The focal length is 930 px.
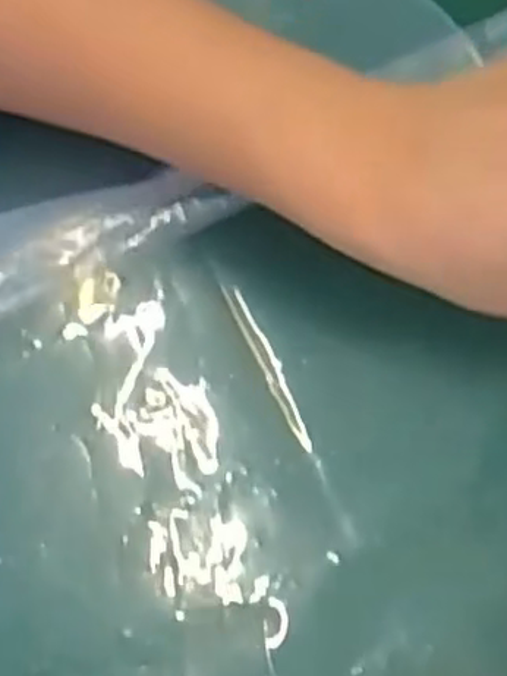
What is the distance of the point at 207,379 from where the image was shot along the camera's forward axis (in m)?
0.31

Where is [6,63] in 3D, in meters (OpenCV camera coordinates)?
(-0.075, -0.082, 0.296)

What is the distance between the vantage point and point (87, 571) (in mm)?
289

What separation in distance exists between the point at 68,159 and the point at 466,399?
15.6 centimetres

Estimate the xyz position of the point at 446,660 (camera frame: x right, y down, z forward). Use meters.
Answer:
(0.060, 0.100, 0.280)

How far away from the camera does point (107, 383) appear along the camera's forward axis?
0.31 metres

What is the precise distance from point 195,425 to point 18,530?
6.6 cm

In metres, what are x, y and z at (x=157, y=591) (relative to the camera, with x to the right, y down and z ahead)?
(-0.030, 0.081, 0.288)

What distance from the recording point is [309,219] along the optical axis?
0.906 feet

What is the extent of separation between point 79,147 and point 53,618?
0.15 metres

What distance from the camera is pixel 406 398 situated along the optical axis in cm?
30.9

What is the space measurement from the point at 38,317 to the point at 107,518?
0.07 metres

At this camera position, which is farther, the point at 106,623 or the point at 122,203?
the point at 122,203

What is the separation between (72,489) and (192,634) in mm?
61

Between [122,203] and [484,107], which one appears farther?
[122,203]

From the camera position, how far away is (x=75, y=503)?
11.66 inches

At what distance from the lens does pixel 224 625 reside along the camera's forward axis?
0.936ft

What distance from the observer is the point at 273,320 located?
0.31 meters

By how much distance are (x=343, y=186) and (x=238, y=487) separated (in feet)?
0.33

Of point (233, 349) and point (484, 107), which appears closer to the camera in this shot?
point (484, 107)

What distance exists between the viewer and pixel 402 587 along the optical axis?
28.8 cm
